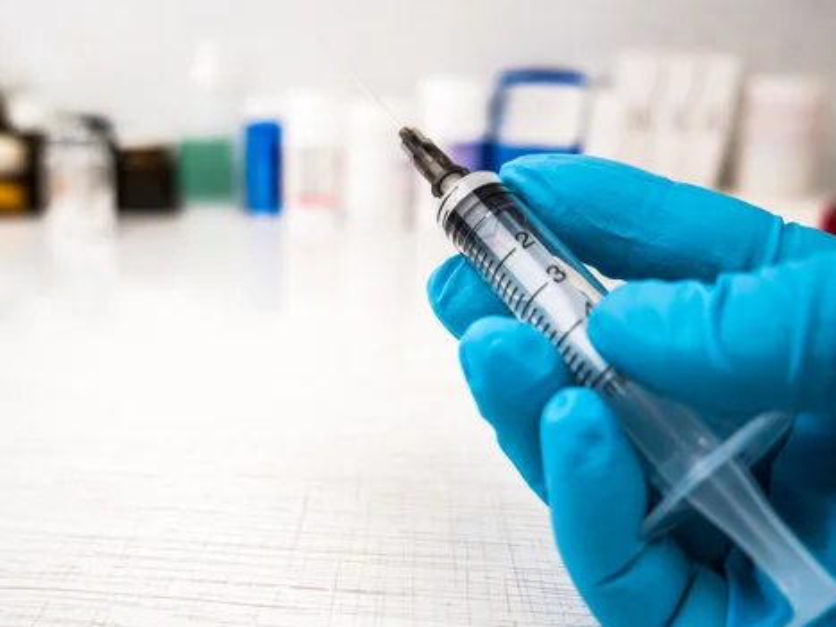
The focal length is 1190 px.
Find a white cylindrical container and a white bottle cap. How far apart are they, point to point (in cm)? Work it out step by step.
White cylindrical container: at (452, 131), depth ≈ 67.7 cm
White bottle cap: at (786, 90), depth ≈ 66.7 cm
Difference across the image ≈ 18.9 cm
Depth difference = 67.7 - 66.7 = 1.0 cm
Distance = √(difference across the image² + depth difference²) = √(18.9² + 1.0²) = 18.9 cm
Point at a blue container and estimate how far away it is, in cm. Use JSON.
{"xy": [525, 124], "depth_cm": 68.5}
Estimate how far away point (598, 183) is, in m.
0.386
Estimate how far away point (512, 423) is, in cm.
35.5
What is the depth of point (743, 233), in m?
0.383
